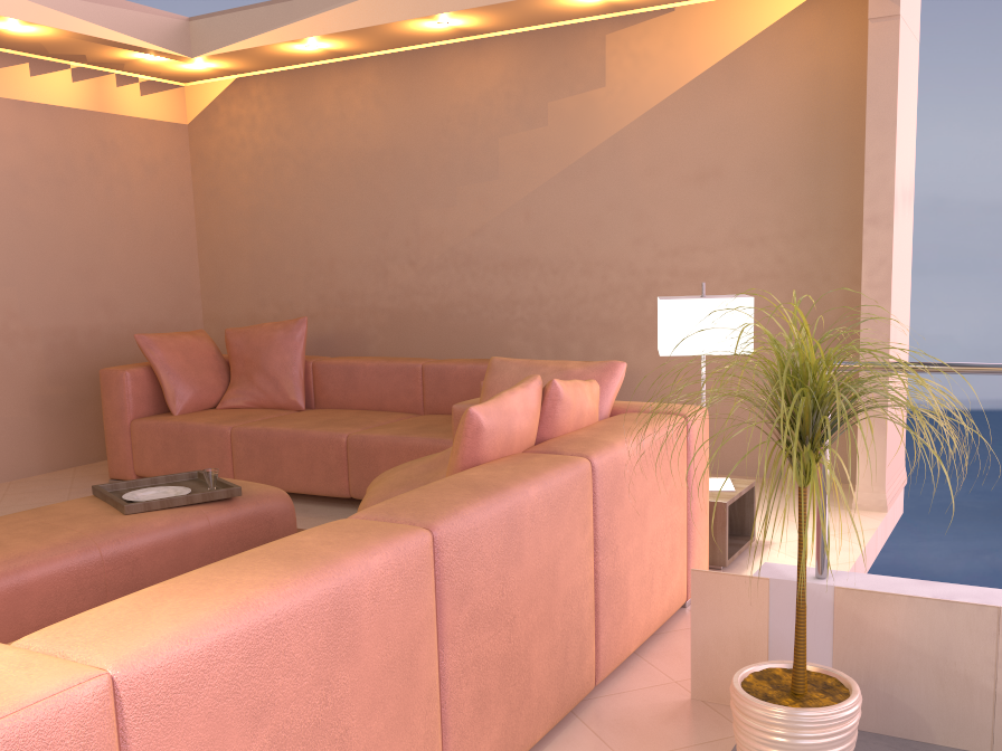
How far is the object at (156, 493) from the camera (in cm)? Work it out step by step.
Opposite edges: (121, 497), (190, 487)
Real size: about 25.5 cm
Apparent size = sqrt((190 - 121)^2 + (497 - 487)^2) = 70 px
Focal length: about 990 px
Depth = focal length * real size / apparent size = 990 * 25.5 / 70 = 360.6 cm
